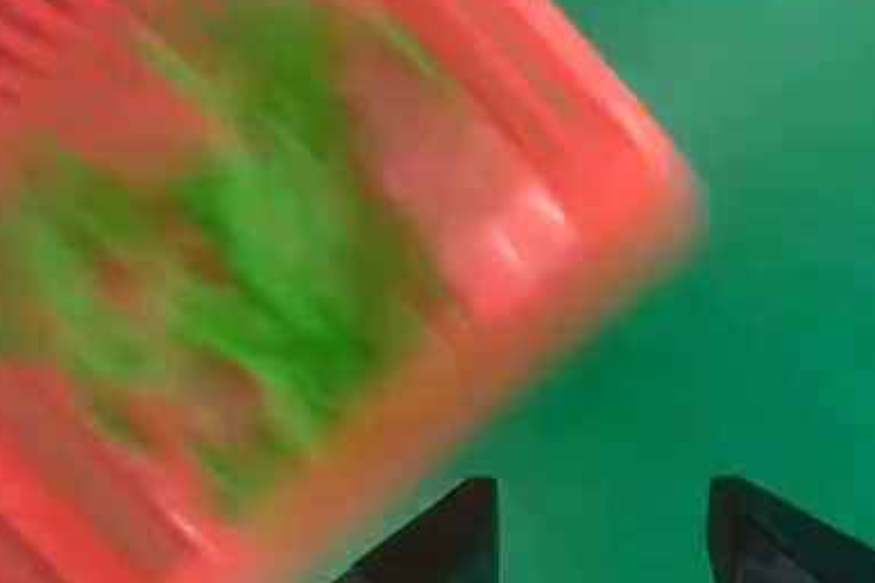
Aligning the TCP with the red basket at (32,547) requires a shift to the left.
In the gripper's forward direction, the gap from the tips to the red basket measures 4.0 cm.
In my own camera frame, to point at the red basket I have to go down.
